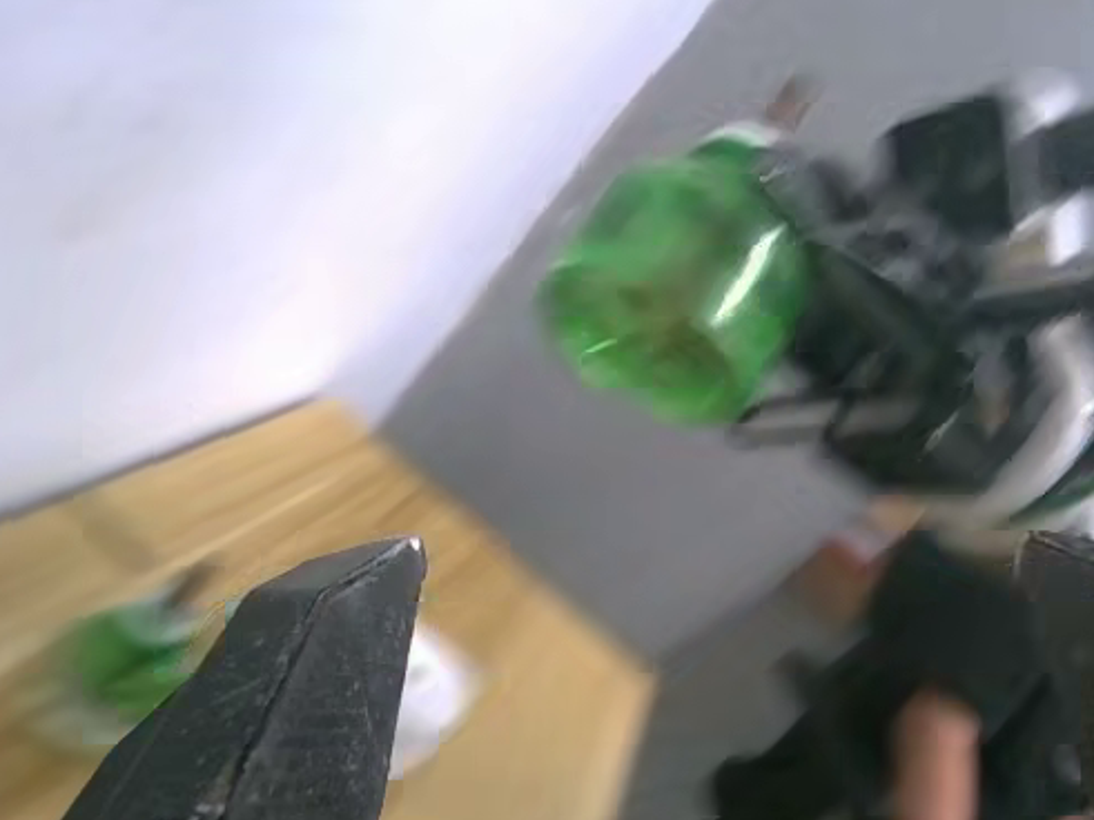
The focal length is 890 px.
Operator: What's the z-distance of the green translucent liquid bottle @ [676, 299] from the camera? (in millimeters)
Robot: Estimated at 175 mm.
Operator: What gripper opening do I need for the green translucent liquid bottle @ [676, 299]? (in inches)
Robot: Maybe 1.9 in.
